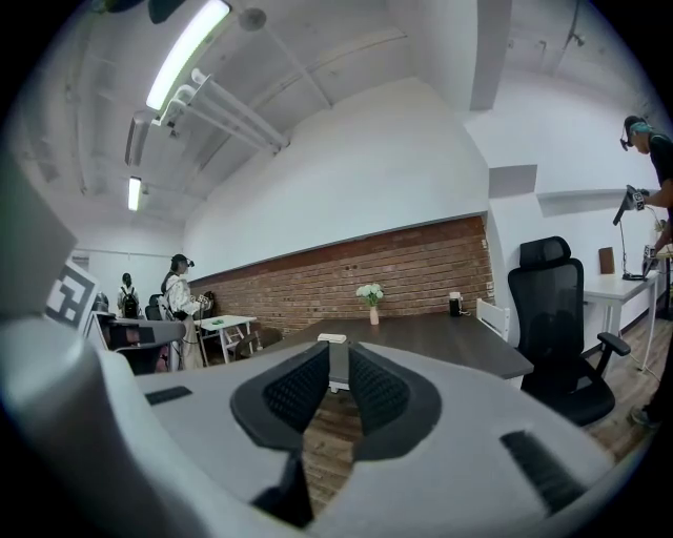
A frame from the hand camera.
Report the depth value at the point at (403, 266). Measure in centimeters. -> 117.6 centimeters
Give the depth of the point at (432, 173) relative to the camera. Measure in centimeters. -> 96.0 centimeters
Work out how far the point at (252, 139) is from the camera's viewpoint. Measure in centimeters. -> 139.5 centimeters
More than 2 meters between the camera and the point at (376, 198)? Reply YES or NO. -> NO
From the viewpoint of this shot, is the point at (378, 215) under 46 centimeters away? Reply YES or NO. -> NO
